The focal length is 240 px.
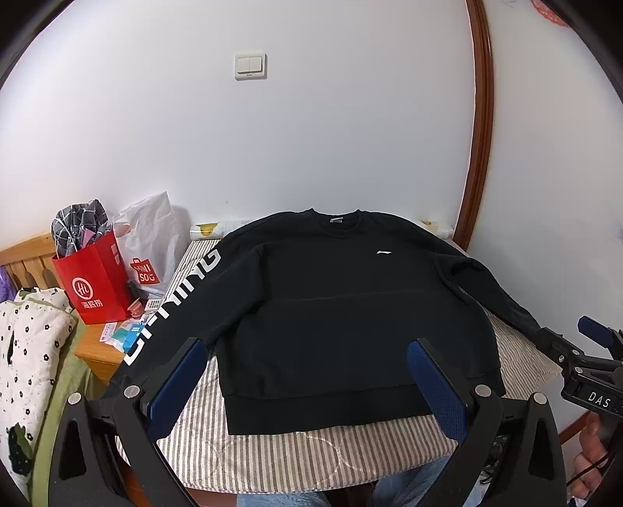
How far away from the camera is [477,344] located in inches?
13.66

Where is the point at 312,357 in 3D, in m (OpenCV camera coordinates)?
(0.008, 0.131, 0.344)

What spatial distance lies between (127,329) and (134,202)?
16.56 inches

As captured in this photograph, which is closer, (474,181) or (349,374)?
(349,374)

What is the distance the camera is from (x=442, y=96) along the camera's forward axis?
0.57m

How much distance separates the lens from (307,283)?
0.51m

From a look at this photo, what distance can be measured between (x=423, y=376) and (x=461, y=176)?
933 millimetres

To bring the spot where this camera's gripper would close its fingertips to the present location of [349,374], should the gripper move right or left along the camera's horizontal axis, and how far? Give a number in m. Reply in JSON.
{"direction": "right", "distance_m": 0.062}

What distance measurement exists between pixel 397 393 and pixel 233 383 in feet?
0.76

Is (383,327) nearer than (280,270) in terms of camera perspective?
Yes

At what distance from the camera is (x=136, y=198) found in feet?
2.08

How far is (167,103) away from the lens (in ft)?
1.64

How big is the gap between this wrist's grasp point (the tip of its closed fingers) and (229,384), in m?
0.22

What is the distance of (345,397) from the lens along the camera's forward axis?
29.4cm

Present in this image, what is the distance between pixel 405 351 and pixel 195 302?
0.40 metres

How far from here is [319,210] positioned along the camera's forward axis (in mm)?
754

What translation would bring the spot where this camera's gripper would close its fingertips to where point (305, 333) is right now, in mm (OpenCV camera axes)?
(-2, 68, 252)

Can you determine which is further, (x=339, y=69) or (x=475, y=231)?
(x=475, y=231)

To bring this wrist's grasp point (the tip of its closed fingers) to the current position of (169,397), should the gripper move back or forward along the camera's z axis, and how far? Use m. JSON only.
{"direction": "back", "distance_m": 0.063}

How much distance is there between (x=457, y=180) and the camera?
73.8 centimetres

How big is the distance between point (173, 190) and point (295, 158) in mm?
398

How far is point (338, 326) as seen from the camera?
0.40 metres

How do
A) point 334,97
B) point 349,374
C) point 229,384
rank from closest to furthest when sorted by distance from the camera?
point 229,384, point 349,374, point 334,97

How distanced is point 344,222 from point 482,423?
70.5 cm

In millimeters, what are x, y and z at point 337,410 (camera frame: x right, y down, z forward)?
(40, 187, 279)

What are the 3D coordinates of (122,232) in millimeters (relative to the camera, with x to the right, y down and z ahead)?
(-530, -108, 530)

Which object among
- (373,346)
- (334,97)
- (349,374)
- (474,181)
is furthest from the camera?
(474,181)
